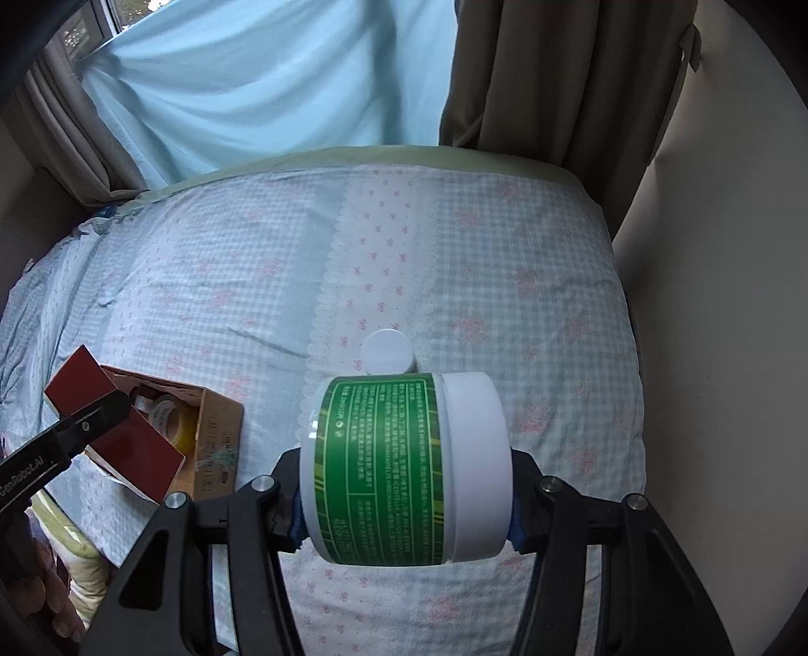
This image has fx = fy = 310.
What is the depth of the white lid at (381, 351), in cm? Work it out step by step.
True size: about 6.6 cm
Edges: (360, 352), (413, 350)
Apparent size = sqrt((413 - 360)^2 + (352 - 350)^2) = 53 px
Distance from the camera = focal length * true size / apparent size = 310 * 6.6 / 53 = 38.6 cm
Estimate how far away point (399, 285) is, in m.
0.45
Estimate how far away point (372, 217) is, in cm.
50.3
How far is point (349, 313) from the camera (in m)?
0.44
